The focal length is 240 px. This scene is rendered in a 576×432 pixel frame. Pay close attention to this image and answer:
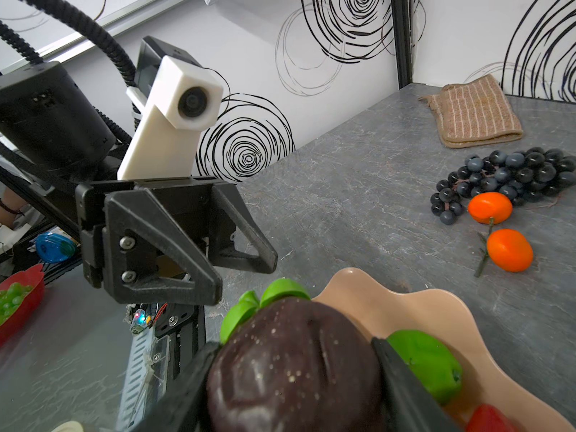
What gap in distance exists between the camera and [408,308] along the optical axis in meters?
0.23

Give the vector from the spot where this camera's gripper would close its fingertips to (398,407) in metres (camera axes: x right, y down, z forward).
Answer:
(0.030, 0.001, -0.027)

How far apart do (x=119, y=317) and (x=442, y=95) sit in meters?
0.82

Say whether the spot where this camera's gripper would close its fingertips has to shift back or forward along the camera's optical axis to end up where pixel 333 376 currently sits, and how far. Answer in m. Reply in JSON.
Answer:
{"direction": "back", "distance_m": 0.031}

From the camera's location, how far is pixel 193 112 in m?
0.16

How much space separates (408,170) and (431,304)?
29.0 cm

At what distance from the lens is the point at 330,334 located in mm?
72

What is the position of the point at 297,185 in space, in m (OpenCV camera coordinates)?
(0.021, -0.067, 0.556)

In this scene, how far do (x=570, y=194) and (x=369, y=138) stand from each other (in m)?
0.36

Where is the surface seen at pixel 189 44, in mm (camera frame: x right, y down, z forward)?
(-227, -372, 560)

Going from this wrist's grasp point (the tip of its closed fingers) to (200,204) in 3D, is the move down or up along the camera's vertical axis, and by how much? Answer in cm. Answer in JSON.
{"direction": "up", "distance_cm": 5.8}

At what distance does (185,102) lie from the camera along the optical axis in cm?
14.9

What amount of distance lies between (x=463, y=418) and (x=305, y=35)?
0.74 m

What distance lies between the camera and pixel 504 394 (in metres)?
0.17

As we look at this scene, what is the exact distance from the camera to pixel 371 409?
0.07m

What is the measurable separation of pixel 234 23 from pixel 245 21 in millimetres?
26

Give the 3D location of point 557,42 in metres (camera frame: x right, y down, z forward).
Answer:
(0.490, -0.295, 0.424)

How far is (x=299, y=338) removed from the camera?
0.225ft

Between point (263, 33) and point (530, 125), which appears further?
point (263, 33)

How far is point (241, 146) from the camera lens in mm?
703

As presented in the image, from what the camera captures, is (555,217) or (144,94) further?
(555,217)

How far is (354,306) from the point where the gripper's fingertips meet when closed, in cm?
18.9

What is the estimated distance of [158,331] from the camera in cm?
38.9

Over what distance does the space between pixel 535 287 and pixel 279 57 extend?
2.168 feet

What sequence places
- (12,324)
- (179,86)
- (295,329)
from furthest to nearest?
(12,324)
(179,86)
(295,329)

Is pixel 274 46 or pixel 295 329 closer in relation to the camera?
pixel 295 329

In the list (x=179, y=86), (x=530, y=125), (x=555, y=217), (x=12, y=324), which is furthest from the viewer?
(x=12, y=324)
